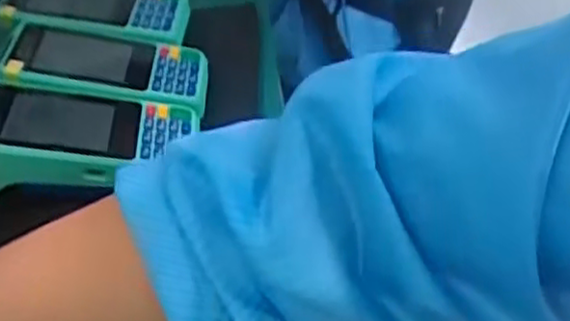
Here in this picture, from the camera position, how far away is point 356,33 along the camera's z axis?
0.95 meters

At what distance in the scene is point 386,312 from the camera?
29.2 cm

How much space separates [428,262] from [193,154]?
0.10 metres

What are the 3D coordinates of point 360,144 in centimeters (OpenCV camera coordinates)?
(2.8, -0.6, 26.3)

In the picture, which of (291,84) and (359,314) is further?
(291,84)

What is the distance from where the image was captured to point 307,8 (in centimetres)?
88.4

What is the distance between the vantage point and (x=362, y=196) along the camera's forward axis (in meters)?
0.27

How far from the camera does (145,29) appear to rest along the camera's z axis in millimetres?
586

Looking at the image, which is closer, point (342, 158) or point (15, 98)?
point (342, 158)

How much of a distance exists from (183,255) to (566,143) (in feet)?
0.48

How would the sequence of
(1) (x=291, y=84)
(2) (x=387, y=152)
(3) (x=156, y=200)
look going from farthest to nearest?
(1) (x=291, y=84)
(3) (x=156, y=200)
(2) (x=387, y=152)

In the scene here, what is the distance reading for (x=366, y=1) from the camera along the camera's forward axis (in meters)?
0.98

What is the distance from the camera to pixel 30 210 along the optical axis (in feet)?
1.54

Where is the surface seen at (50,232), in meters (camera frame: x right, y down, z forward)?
(-0.115, 0.035, 0.347)

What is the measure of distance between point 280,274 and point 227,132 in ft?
0.23

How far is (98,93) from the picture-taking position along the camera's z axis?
507mm

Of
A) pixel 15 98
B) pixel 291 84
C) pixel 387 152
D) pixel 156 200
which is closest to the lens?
pixel 387 152

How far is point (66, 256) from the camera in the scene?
349mm

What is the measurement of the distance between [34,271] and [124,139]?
149 millimetres

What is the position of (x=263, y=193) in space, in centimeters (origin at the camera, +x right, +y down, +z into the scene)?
(-0.8, 1.3, 27.5)

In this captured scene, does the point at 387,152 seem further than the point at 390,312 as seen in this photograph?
No

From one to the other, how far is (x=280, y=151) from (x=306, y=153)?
0.01 metres

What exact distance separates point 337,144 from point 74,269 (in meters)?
0.16
